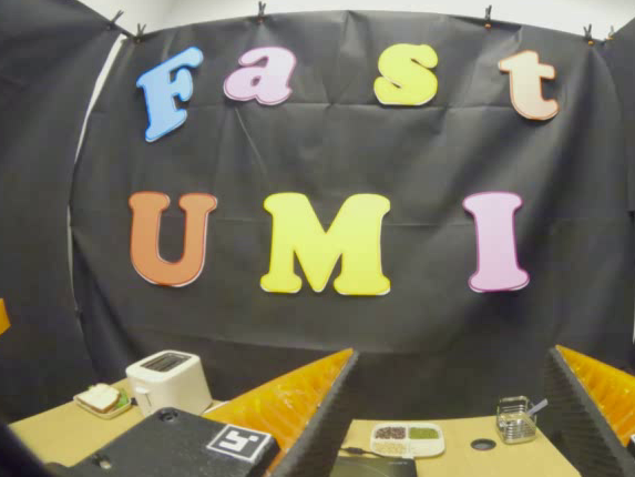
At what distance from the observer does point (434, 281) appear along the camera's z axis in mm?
967

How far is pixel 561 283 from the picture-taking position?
875 millimetres

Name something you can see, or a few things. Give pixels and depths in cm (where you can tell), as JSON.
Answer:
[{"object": "toaster", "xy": [167, 378]}, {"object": "seasoning dish", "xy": [407, 438], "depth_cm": 68.1}, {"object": "small wire basket", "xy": [516, 418]}]

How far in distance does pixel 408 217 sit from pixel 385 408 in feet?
2.151

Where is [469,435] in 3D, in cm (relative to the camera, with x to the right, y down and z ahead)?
(29.8, 53.0, 66.1)

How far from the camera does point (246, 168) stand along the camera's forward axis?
1.086 meters

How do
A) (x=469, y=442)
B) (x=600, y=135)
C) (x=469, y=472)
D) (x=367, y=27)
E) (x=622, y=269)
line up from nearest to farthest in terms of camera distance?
1. (x=469, y=472)
2. (x=469, y=442)
3. (x=622, y=269)
4. (x=600, y=135)
5. (x=367, y=27)

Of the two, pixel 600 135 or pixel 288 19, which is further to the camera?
pixel 288 19

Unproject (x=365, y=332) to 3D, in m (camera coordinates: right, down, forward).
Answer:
(0.122, 0.301, 0.984)

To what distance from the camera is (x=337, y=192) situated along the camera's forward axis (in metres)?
1.053

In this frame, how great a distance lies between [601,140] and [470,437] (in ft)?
3.758

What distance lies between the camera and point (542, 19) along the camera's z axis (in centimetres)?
105.3

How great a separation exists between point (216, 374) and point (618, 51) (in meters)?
1.929

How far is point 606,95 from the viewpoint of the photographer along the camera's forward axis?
2.911 ft

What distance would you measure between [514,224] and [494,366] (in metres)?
0.493

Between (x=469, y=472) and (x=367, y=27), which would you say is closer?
(x=469, y=472)

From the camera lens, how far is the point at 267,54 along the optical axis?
111.5cm

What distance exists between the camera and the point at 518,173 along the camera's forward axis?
0.953 m
